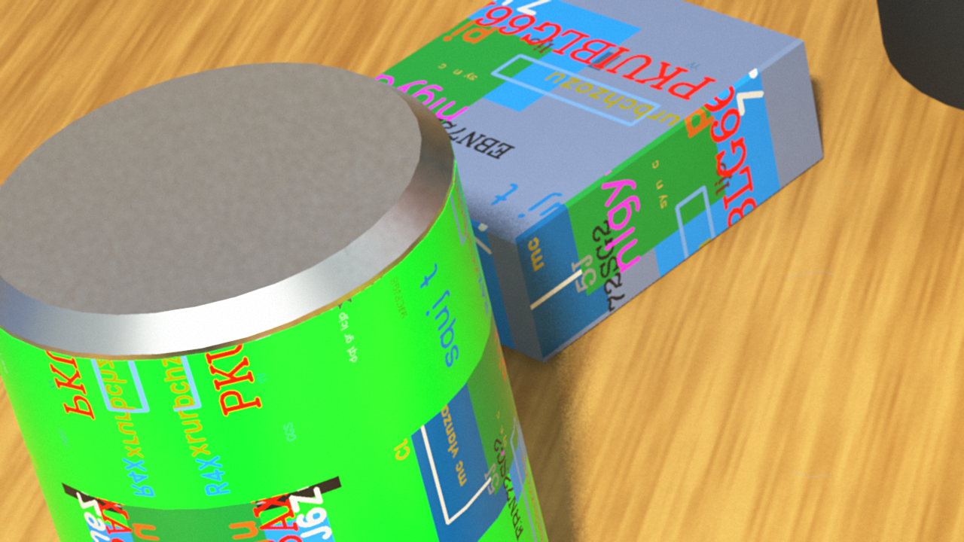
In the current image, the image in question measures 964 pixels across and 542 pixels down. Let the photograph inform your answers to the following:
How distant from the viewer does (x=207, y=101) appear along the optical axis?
0.48 m

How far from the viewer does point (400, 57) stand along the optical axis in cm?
70.2

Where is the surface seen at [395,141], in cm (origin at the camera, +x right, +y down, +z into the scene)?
(-1.3, -1.9, 45.6)

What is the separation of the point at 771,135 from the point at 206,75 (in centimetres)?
16.8

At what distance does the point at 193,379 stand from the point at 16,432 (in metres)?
0.19

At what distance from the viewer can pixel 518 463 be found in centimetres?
47.9

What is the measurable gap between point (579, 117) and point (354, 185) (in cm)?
16.5

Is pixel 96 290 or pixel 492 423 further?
pixel 492 423

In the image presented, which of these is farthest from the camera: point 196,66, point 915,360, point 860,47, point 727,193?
point 196,66

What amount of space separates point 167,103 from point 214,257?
0.154ft

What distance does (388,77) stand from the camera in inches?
25.03

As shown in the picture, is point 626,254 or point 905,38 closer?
point 626,254

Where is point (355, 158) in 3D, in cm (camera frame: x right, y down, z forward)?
(-1.8, -1.6, 45.4)

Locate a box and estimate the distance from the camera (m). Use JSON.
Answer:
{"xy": [607, 145], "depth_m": 0.597}

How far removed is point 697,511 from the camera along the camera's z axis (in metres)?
0.55

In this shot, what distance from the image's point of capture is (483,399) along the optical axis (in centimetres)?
46.4

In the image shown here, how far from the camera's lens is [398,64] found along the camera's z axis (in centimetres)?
63.9

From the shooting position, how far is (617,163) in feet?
1.94
